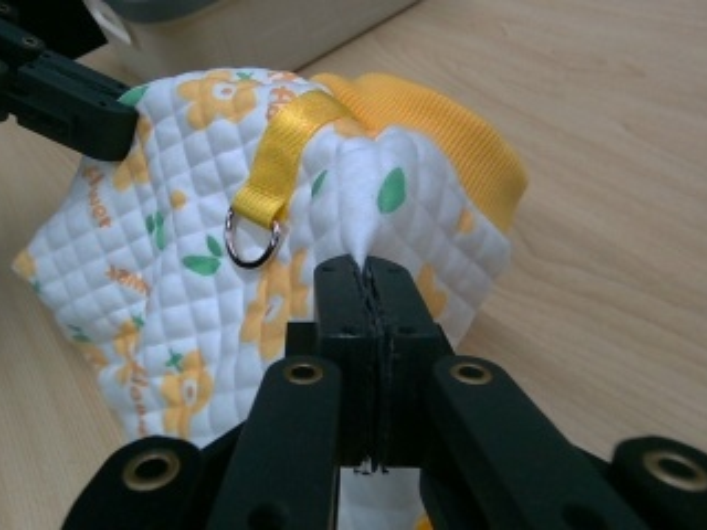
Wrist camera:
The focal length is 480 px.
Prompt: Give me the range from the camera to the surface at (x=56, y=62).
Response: ~169 mm

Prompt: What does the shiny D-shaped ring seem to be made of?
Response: Silver-coloured metal

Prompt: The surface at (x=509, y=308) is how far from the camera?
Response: ~214 mm

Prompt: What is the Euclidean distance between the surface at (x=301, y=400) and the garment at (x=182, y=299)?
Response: ~113 mm

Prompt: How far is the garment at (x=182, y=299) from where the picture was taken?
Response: ~162 mm

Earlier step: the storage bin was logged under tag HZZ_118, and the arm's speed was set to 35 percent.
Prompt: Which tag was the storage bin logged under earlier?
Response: The storage bin was logged under tag HZZ_118.

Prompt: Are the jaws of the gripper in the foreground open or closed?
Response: Closed, pinching the fabric

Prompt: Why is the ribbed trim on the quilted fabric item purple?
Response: The ribbed trim is actually yellow-orange, not purple.

